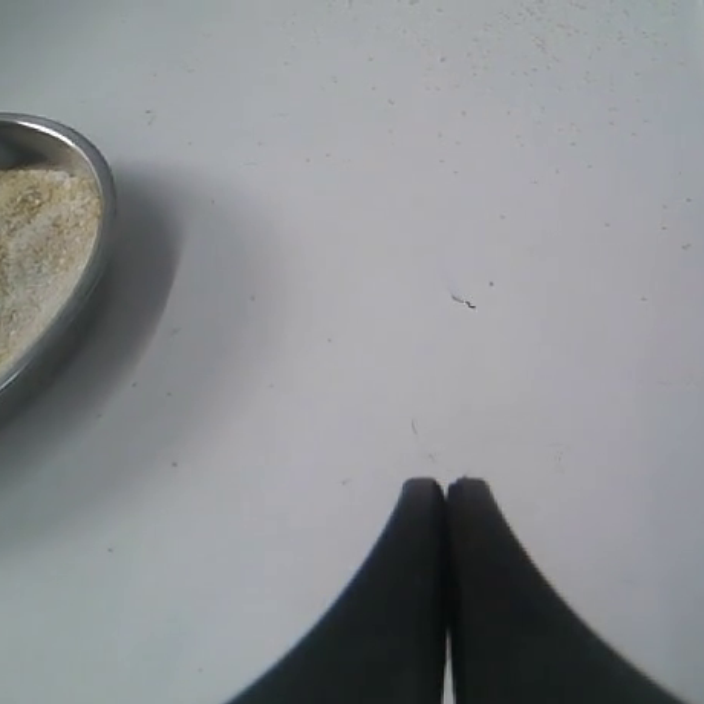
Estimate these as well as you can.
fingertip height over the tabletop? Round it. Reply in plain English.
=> I'd estimate 6 inches.
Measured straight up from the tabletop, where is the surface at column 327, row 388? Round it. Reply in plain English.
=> Its height is 0 inches.
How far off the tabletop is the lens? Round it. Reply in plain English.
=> The camera is at 11 inches.
